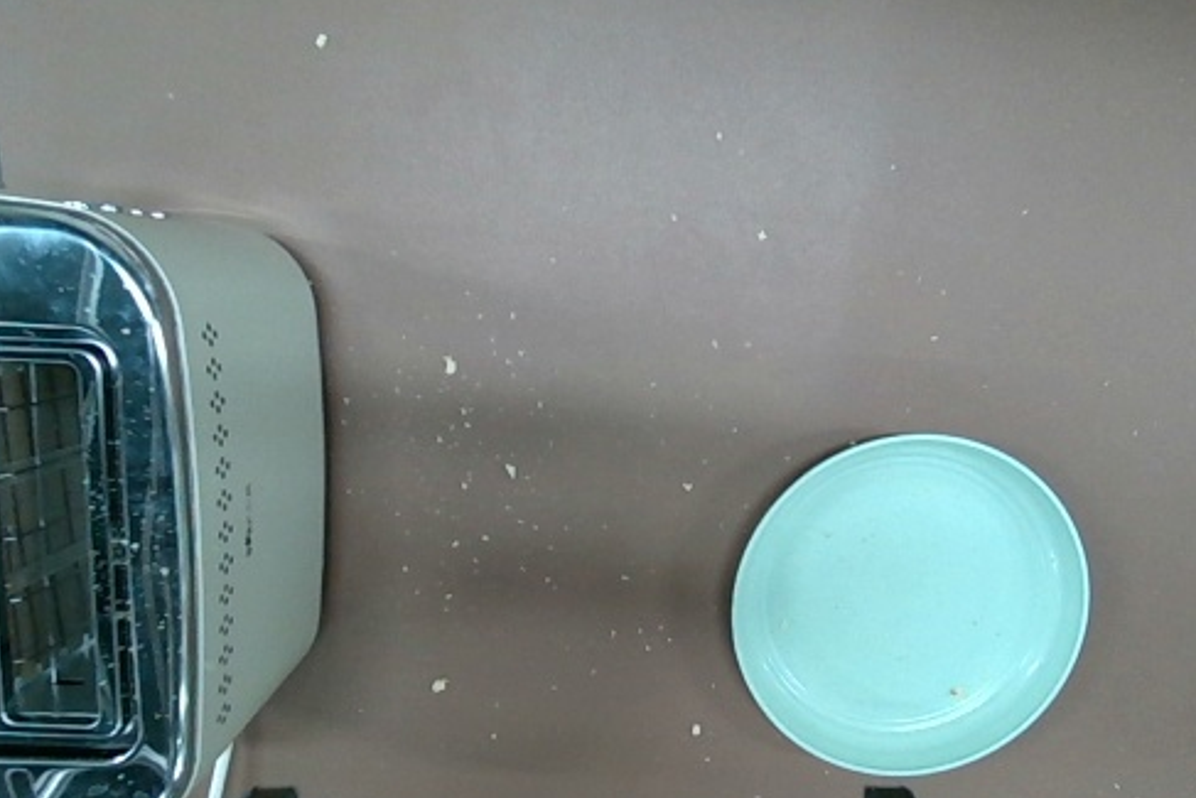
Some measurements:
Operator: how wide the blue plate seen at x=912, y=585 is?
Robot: 0.200 metres
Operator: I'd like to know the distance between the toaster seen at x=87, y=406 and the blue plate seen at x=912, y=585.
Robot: 0.416 metres
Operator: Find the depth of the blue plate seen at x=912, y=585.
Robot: 0.540 metres
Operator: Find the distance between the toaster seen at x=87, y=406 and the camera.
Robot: 0.334 metres
